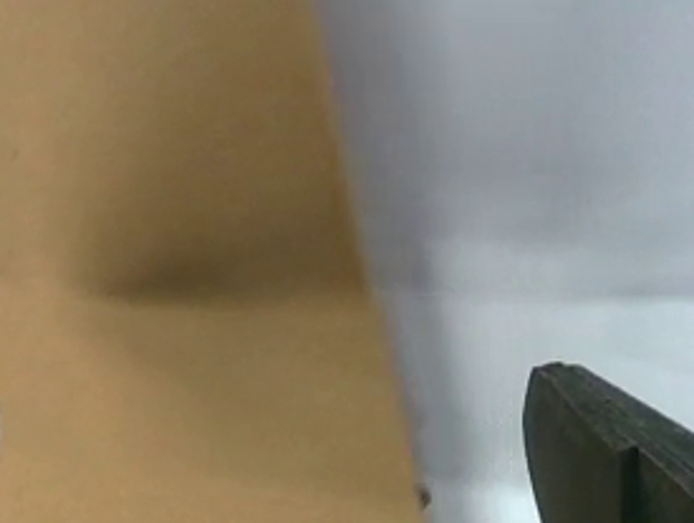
The range from the camera to point [682, 8] is six inches.
From the viewpoint of this photo, point [246, 243] is seven inches away.
Looking at point [659, 13] and point [397, 246], what sits nearer the lens is point [659, 13].
The depth at point [553, 198] is seven inches.
